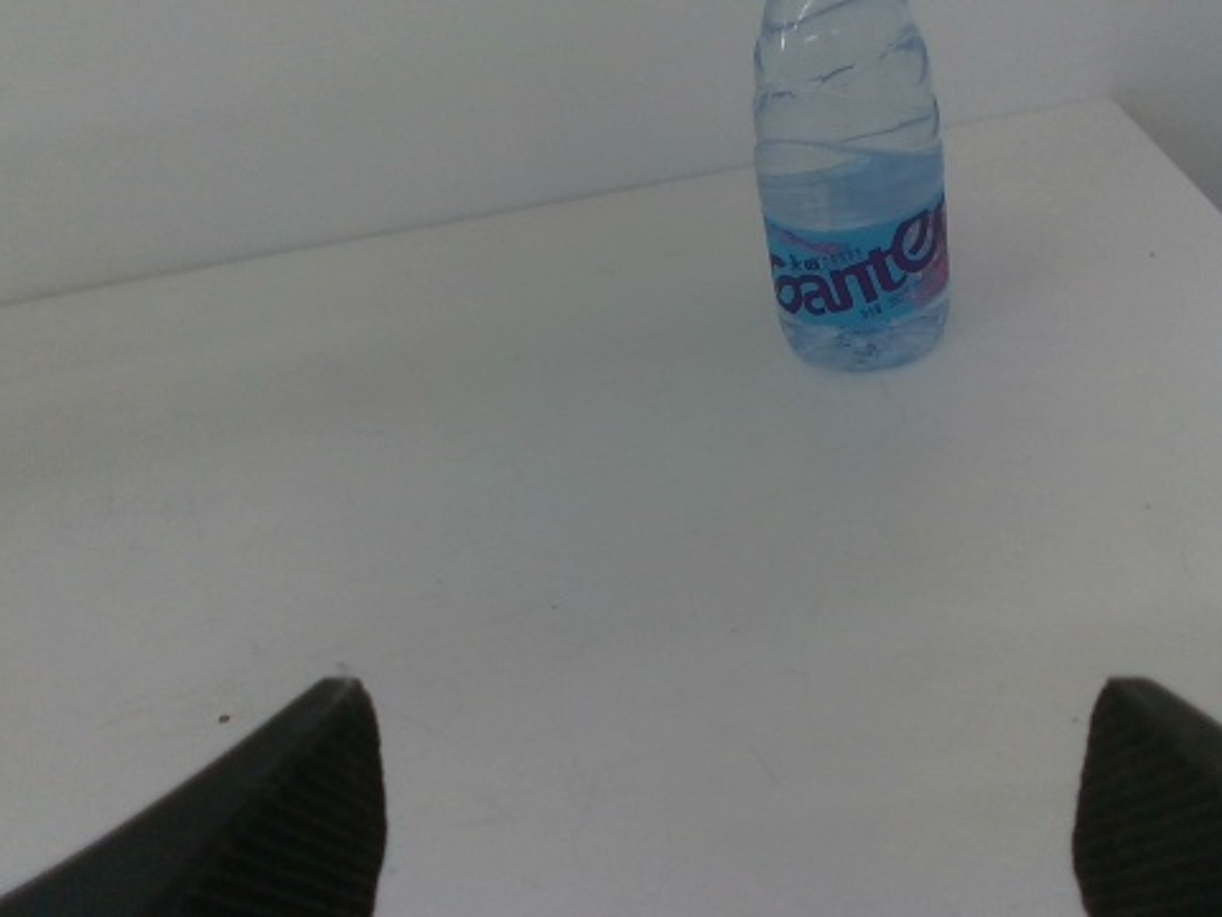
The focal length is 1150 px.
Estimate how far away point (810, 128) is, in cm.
37.8
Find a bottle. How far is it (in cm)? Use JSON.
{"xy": [849, 115], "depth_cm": 37.3}
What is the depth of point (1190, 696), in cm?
28.8
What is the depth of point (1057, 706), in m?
0.29
